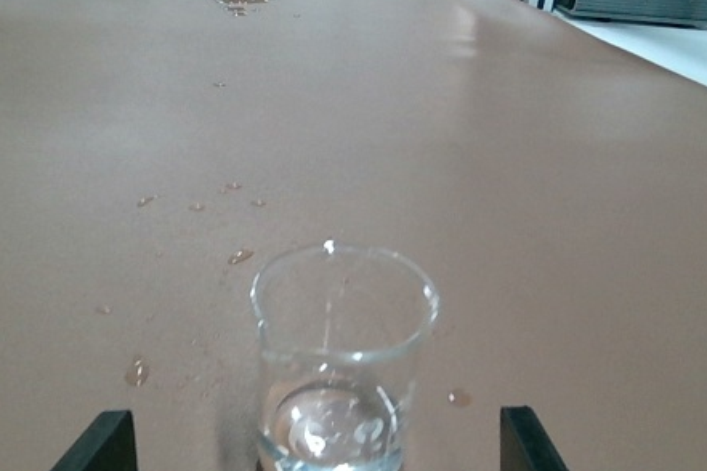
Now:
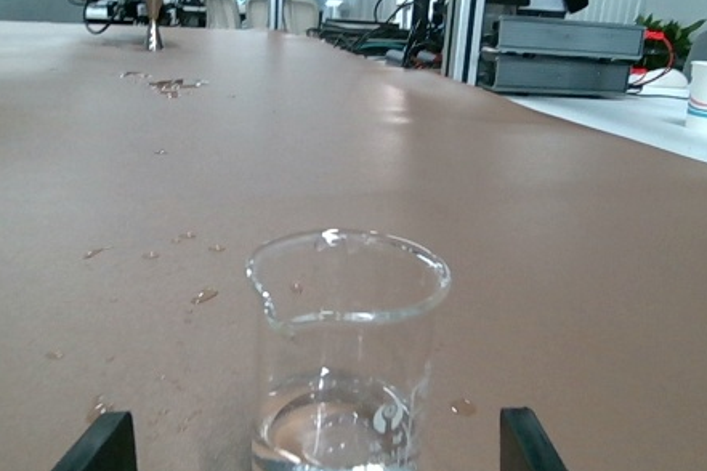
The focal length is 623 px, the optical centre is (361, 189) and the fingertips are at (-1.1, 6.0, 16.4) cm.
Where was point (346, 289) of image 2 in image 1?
[341, 311]
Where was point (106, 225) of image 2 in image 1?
[160, 169]
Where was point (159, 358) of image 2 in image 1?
[193, 319]
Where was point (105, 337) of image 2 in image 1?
[148, 294]
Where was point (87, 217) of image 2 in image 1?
[144, 159]
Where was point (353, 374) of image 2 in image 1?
[350, 370]
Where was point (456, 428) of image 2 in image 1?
[449, 418]
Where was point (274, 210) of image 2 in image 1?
[320, 161]
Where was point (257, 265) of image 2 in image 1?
[262, 282]
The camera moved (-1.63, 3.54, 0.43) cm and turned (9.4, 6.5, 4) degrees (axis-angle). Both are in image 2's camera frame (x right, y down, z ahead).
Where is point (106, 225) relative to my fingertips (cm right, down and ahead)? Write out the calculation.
Same point in image 1: (160, 169)
Lens distortion: small
With the camera's turn undone = (160, 169) rotated by (-9.4, -6.5, -4) degrees = (79, 291)
Disparity in y = 291 - 225 = 66 px
Pixels from centre = 291 - 189 = 102 px
Depth = (focal length * move down - pixels from centre * move ahead) / disparity = (623 * 3.54 - 102 * 0.43) / 66 = (2205.42 - 43.86) / 66 = 2161.56 / 66 = 32.8 cm
Right of the camera = (x - centre x) * depth / focal length = (106 - 361) * 32.8 / 623 = -13.4 cm
Down from the camera = (y - centre y) * depth / focal length = (225 - 189) * 32.8 / 623 = 1.9 cm
From the fingertips = (right, down, depth) - fingertips = (-13.4, 1.9, 32.8) - (-1.1, 6.0, 16.4) = (-12.3, -4.1, 16.4) cm
Would closing now pinch that exact spot? no
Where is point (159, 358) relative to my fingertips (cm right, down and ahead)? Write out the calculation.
Same point in image 1: (193, 319)
Lens distortion: small
With the camera's turn undone = (193, 319) rotated by (-9.4, -6.5, -4) degrees = (117, 453)
Disparity in y = 453 - 358 = 95 px
Pixels from centre = 453 - 189 = 264 px
Depth = (focal length * move down - pixels from centre * move ahead) / disparity = (623 * 3.54 - 264 * 0.43) / 95 = (2205.42 - 113.52) / 95 = 2091.9 / 95 = 22.0 cm
Right of the camera = (x - centre x) * depth / focal length = (159 - 361) * 22.0 / 623 = -7.1 cm
Down from the camera = (y - centre y) * depth / focal length = (358 - 189) * 22.0 / 623 = 6.0 cm
From the fingertips = (right, down, depth) - fingertips = (-7.1, 6.0, 22.0) - (-1.1, 6.0, 16.4) = (-6.0, 0.0, 5.6) cm
Would closing now pinch that exact spot? no
